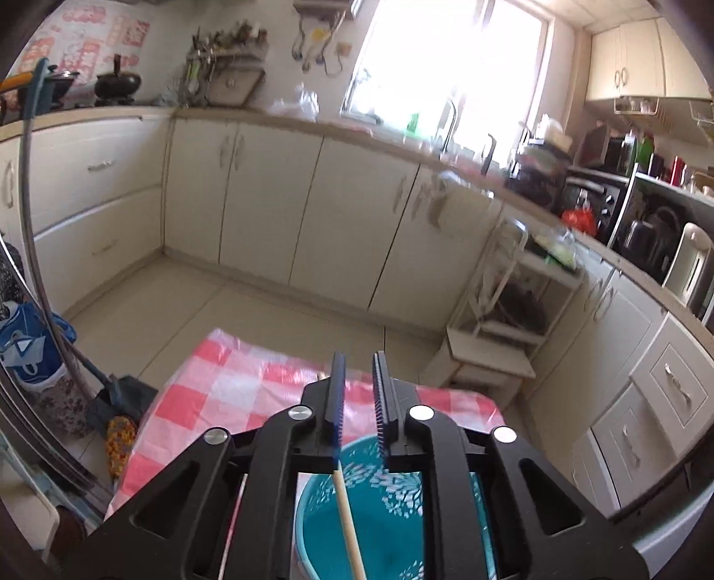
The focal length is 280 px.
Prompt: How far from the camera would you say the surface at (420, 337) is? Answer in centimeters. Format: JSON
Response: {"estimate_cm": 128.1}

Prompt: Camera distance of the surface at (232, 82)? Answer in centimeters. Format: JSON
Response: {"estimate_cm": 110.4}

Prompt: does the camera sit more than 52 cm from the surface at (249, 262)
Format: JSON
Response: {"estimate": true}

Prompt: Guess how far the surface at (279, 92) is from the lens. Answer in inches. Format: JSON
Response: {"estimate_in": 48.4}

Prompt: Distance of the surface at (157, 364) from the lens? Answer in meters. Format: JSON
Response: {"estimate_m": 0.724}

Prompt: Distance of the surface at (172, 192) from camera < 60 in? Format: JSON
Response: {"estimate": true}

